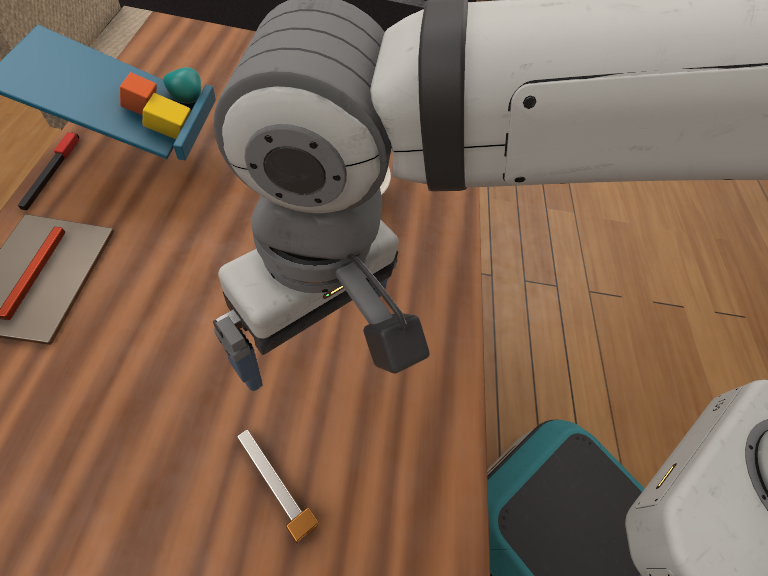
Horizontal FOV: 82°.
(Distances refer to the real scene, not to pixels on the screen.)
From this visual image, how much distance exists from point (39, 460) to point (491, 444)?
45.43 inches

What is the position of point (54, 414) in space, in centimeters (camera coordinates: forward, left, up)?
(49.4, 36.8, -14.1)

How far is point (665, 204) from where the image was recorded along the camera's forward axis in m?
2.056

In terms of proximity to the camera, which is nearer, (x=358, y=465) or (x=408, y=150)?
(x=408, y=150)

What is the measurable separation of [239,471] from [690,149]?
0.497m

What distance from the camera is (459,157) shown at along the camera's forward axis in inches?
6.62

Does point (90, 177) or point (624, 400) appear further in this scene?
point (624, 400)

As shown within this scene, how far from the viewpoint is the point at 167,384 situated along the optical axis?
52.9 cm

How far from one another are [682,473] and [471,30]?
61.9 centimetres

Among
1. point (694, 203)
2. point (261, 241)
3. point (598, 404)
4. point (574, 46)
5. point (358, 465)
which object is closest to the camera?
point (574, 46)

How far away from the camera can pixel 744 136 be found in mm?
148

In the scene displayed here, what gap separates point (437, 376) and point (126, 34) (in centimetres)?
140.5

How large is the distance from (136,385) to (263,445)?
168 mm

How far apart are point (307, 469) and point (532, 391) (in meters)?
1.124

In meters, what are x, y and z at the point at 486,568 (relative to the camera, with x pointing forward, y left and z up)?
(0.475, -0.110, -0.301)

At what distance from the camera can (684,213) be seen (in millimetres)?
2041

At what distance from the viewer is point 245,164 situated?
178 mm

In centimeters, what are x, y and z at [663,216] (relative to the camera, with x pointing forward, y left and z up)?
(200.9, -126.8, 32.4)

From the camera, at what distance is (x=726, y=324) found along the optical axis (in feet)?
5.665

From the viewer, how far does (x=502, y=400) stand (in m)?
1.426

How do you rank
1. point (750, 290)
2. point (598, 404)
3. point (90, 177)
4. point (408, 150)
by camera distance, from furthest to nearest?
1. point (750, 290)
2. point (598, 404)
3. point (90, 177)
4. point (408, 150)

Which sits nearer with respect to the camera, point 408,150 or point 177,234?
point 408,150

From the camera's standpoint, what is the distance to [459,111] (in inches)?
6.02
